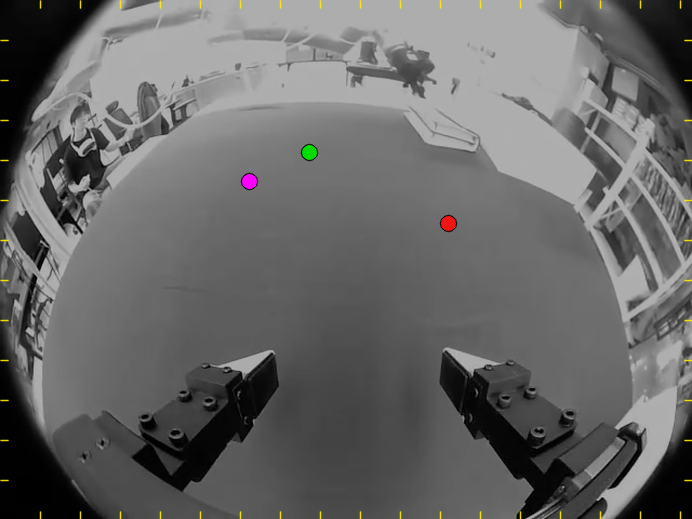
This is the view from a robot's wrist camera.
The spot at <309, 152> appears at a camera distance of 365 millimetres.
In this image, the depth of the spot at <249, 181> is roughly 313 millimetres.
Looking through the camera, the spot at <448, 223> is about 296 millimetres away.
